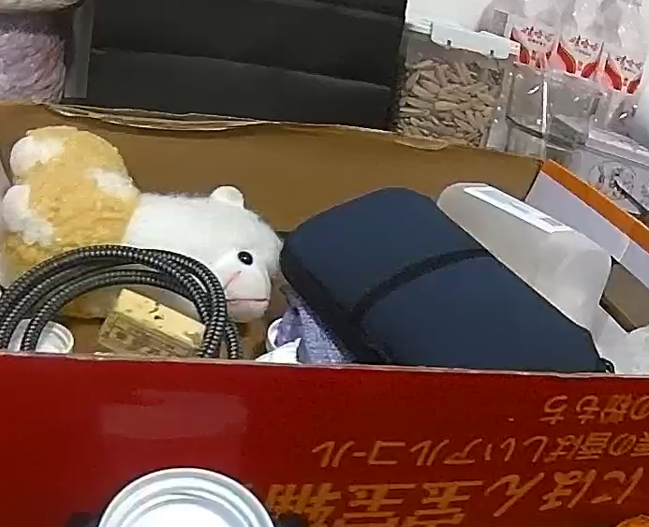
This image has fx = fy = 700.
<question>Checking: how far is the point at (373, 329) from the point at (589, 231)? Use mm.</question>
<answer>190 millimeters</answer>
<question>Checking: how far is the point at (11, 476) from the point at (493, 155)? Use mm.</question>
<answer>337 millimeters</answer>
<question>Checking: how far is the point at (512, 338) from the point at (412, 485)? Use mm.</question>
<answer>68 millimeters</answer>
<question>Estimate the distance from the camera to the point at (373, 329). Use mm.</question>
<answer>245 millimeters</answer>
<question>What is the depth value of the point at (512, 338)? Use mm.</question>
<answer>227 millimeters</answer>
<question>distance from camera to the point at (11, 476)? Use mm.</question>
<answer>150 millimeters</answer>
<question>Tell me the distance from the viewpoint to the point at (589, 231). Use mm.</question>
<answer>374 millimeters</answer>
